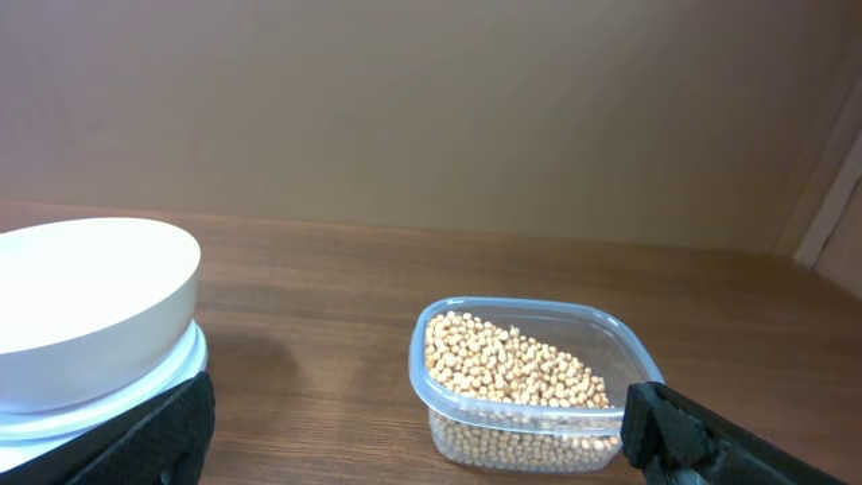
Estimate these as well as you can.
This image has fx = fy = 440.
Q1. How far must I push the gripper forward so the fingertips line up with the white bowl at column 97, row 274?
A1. 9.2 inches

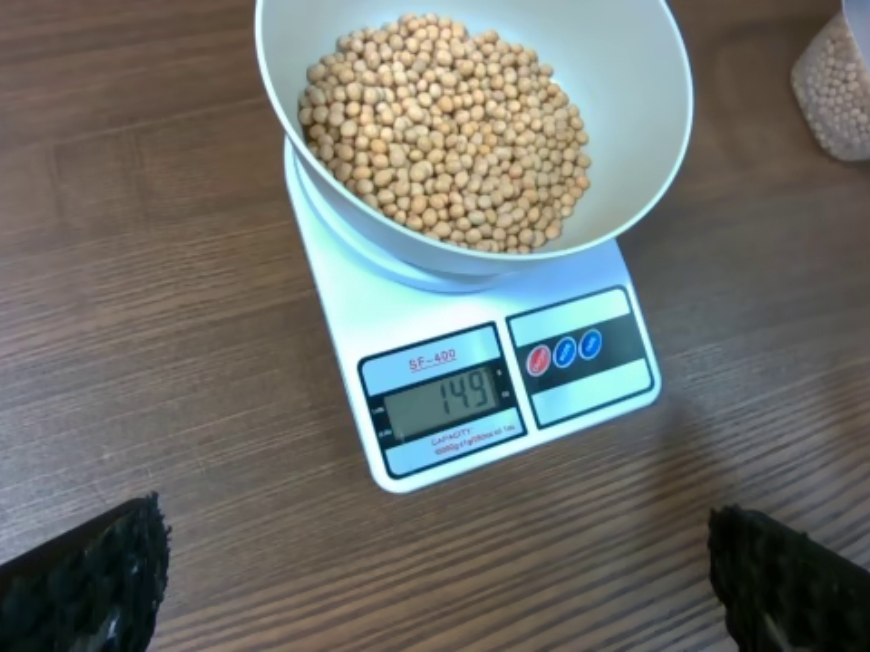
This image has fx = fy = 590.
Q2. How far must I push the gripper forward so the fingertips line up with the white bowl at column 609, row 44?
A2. 8.8 inches

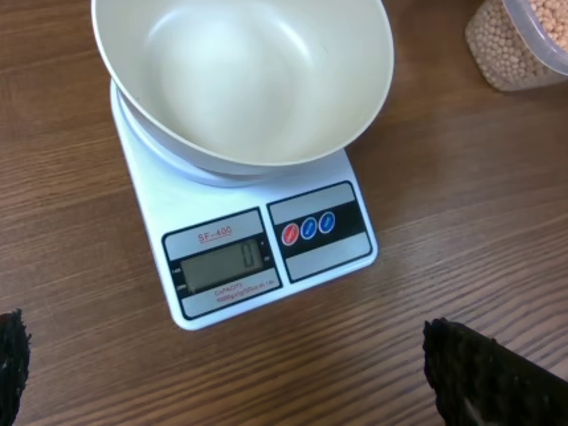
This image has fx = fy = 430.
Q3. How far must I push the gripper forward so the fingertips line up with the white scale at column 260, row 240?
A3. 6.6 inches

